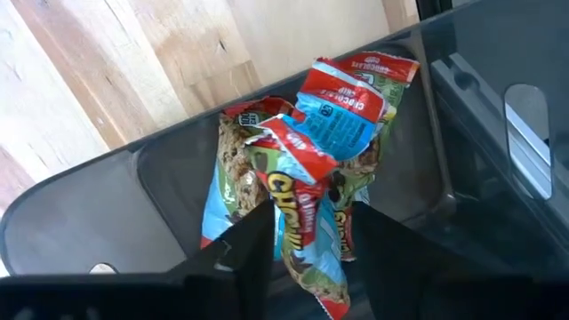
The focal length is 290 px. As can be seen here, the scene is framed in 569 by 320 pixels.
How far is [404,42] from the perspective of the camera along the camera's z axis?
0.538 feet

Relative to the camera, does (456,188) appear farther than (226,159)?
Yes

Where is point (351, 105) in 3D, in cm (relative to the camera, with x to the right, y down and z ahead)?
(2.5, -2.2, 11.0)

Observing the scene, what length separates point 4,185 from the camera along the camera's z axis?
15.1cm

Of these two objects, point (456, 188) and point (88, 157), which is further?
point (456, 188)

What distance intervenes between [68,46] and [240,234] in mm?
134

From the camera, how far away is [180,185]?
0.17 meters

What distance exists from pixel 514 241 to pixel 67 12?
24.7cm

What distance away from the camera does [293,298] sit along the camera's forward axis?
174mm

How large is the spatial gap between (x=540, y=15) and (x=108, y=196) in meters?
0.21

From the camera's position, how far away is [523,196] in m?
0.14

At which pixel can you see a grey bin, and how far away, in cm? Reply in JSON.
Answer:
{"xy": [161, 179], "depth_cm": 16.5}

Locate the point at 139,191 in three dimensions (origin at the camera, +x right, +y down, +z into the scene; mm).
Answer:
(-85, 17, 165)

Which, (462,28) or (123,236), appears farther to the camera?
(123,236)

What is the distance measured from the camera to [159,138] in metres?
0.16

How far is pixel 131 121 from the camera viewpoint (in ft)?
0.50

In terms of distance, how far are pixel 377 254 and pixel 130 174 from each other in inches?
5.52

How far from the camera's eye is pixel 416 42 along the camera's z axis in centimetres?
16.5
